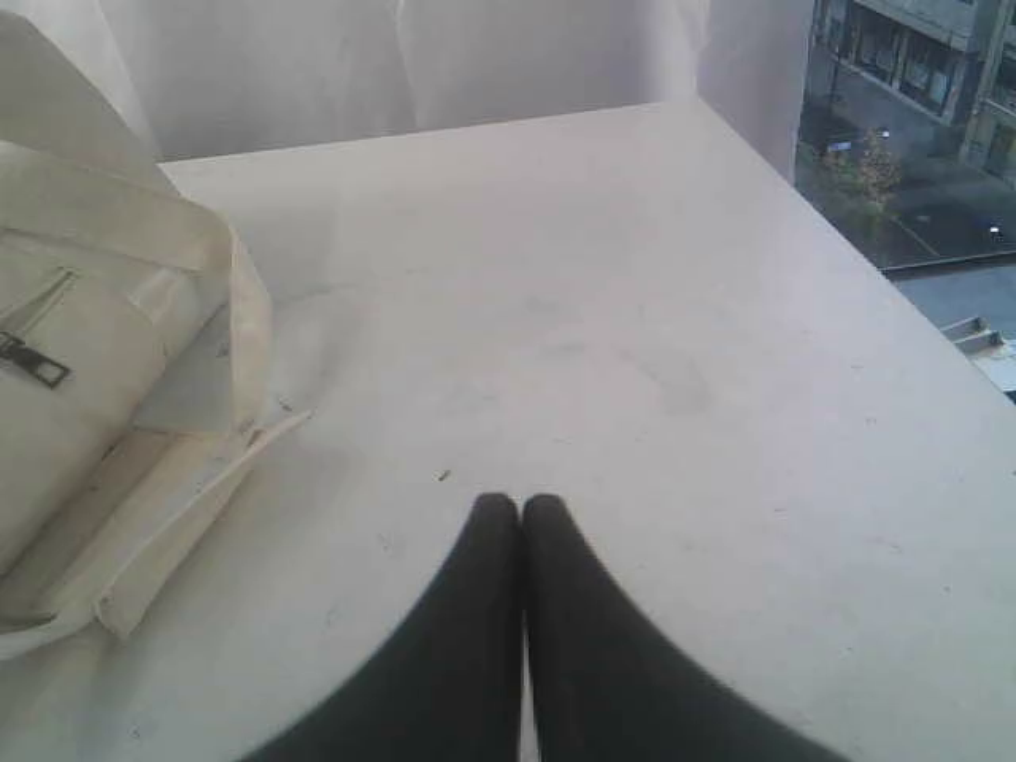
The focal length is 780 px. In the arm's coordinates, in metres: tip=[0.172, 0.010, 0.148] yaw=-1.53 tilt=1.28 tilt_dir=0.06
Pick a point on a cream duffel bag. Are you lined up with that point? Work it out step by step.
Cream duffel bag: pixel (135, 310)
Where the gripper would land if lowered vertically: below the image
Error right in the image: about -0.191 m
Error up in the image: about 0.249 m
Image right, in the arm's axes = (cos(yaw), sin(yaw)) = (cos(-1.53), sin(-1.53)) = (0.041, -0.999)
Image up, in the arm's axes = (-sin(yaw), cos(yaw)) = (0.999, 0.041)
Move = error right * image right + error up * image up = -0.191 * (0.041, -0.999) + 0.249 * (0.999, 0.041) = (0.241, 0.201) m
Goal = tip + move = (0.172, 0.010) + (0.241, 0.201) = (0.413, 0.211) m
Length of the move = sqrt(0.241^2 + 0.201^2) = 0.314 m
Lined up (within 0.02 m)? 0.314 >= 0.02, so no
